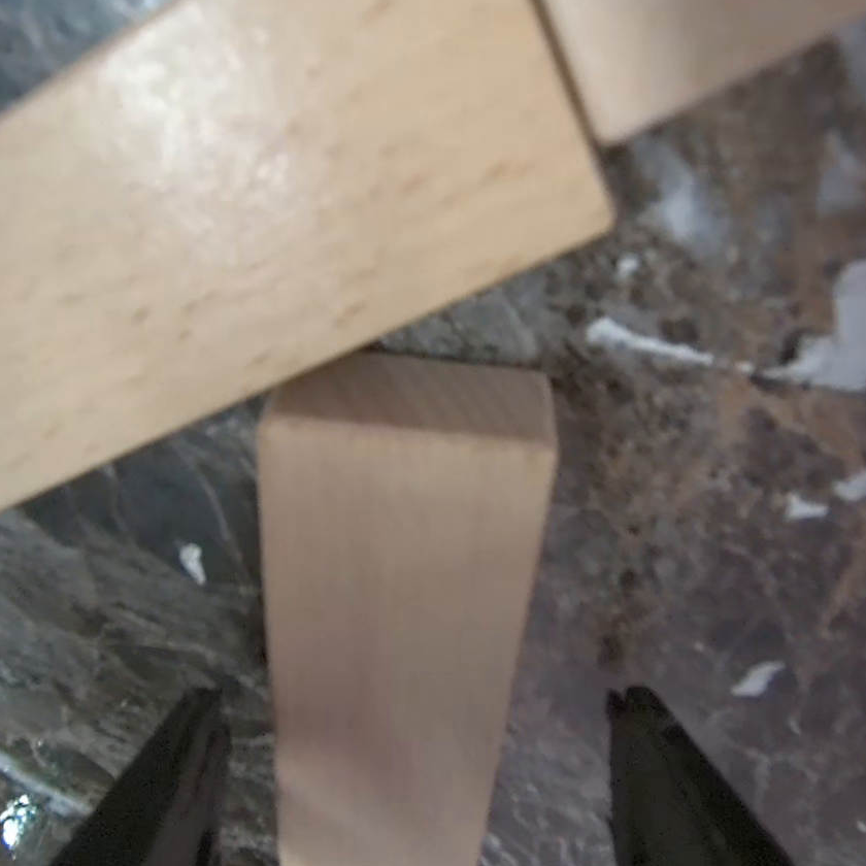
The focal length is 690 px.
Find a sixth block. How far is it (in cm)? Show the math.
Pixel: (396, 645)
Opposite edges: (264, 622), (518, 654)
Size in pixels = sqrt((518 - 264)^2 + (654 - 622)^2) = 256 px
Physical size: about 2.9 cm
Distance = focal length * physical size / size in pixels = 690 * 2.9 / 256 = 7.8 cm
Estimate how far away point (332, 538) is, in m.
0.073
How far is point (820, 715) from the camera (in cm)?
10.0
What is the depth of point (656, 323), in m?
0.074
